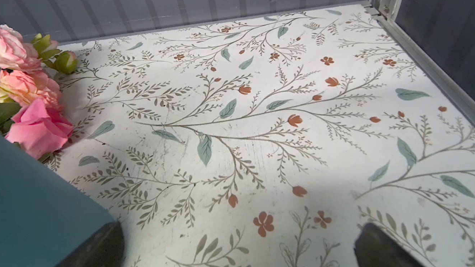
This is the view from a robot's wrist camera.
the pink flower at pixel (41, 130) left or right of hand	left
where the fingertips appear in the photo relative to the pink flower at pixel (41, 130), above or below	below
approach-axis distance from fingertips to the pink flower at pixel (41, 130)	131 mm
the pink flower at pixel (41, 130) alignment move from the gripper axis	left by 194 mm, down by 40 mm
